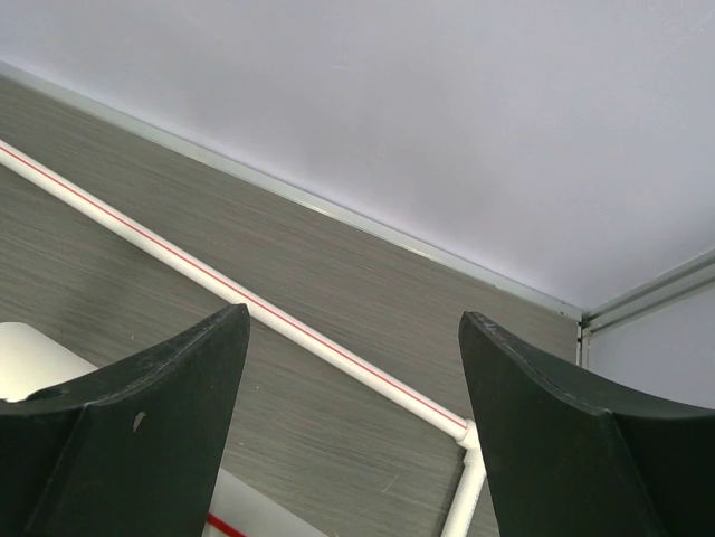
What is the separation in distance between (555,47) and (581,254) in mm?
315

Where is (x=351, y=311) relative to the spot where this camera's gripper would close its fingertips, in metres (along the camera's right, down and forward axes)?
(-0.008, 0.040, 0.438)

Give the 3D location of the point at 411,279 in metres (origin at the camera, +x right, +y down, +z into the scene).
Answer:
(0.076, 0.016, 0.636)

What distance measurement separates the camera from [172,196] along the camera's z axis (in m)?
0.590

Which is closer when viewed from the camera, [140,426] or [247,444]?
[140,426]

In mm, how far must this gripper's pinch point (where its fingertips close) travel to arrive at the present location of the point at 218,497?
66

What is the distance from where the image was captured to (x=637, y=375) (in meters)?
0.597

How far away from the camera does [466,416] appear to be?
56.6 centimetres

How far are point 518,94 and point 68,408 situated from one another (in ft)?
1.560

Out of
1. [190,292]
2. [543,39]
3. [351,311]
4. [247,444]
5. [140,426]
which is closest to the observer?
[140,426]

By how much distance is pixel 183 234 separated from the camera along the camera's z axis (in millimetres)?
571

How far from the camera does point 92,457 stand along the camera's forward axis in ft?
0.216

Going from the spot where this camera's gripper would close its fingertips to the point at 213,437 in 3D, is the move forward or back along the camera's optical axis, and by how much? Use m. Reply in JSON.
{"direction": "back", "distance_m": 0.030}

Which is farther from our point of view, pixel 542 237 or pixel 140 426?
pixel 542 237

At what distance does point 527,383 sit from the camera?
0.090 metres

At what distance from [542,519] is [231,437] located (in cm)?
45.8

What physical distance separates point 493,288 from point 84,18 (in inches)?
25.46

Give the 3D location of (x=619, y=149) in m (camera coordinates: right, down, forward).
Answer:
(0.277, -0.126, 0.462)

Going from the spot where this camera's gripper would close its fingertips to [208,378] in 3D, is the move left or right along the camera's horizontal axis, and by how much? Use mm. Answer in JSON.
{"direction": "left", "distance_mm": 37}

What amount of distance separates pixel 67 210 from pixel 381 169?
0.402m

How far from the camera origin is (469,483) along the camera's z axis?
0.518m

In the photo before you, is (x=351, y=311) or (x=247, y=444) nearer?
(x=247, y=444)

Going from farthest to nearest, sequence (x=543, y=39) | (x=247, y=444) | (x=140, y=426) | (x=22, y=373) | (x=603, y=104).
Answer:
(x=247, y=444) → (x=603, y=104) → (x=543, y=39) → (x=22, y=373) → (x=140, y=426)

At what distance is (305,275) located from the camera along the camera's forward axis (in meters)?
0.592

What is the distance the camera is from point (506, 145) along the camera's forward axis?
50.0cm

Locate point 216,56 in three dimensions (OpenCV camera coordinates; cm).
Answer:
(-16.9, -24.9, 51.2)

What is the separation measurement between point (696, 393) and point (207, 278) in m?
0.596
